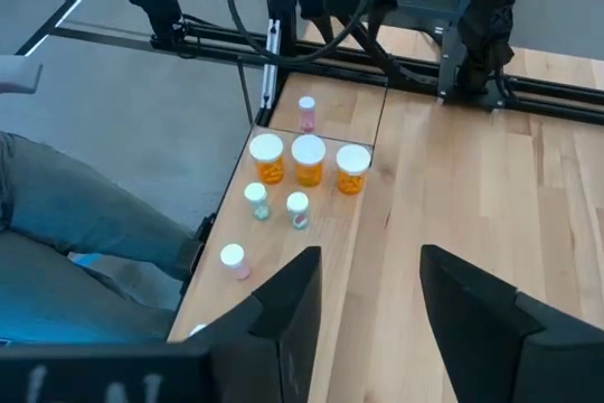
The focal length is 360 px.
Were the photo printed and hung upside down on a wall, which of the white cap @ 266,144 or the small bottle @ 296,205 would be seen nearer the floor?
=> the white cap
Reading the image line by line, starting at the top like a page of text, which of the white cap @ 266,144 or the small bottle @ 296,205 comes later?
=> the small bottle
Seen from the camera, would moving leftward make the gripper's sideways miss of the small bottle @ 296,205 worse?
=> no
